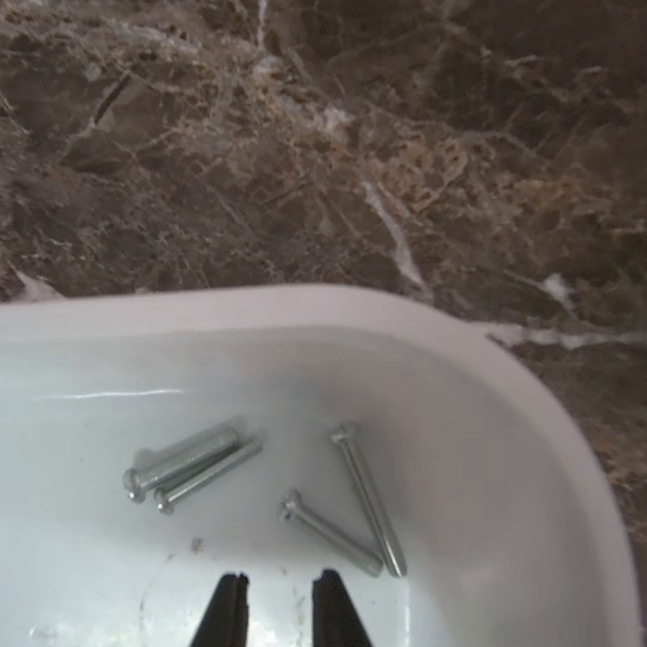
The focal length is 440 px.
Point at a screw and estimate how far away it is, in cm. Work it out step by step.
Location: (296, 513)
Edge pixels: (282, 500), (377, 575)
Span in pixels = sqrt((377 - 282)^2 + (575 - 500)^2) = 121 px
Physical span ≈ 3.5 cm
Depth = focal length * physical span / span in pixels = 440 * 3.5 / 121 = 12.7 cm
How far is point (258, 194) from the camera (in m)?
0.132
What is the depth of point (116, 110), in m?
0.132
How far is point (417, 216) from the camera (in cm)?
13.2
